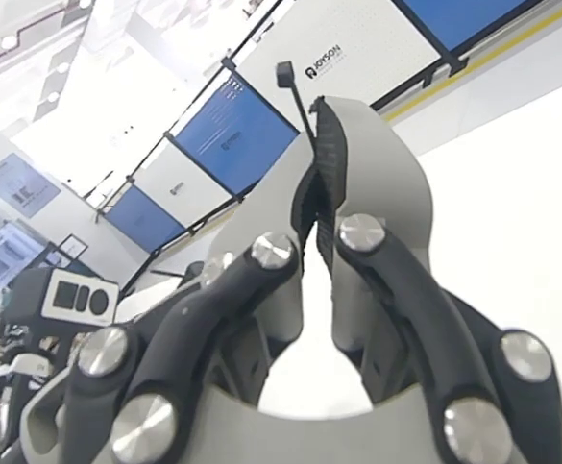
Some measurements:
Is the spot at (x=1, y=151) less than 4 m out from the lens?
No.
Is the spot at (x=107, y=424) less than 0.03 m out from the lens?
No.
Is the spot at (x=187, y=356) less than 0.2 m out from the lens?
Yes.
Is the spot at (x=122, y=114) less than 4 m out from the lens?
No.
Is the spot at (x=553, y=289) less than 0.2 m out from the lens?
No.
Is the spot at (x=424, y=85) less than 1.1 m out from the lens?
No.
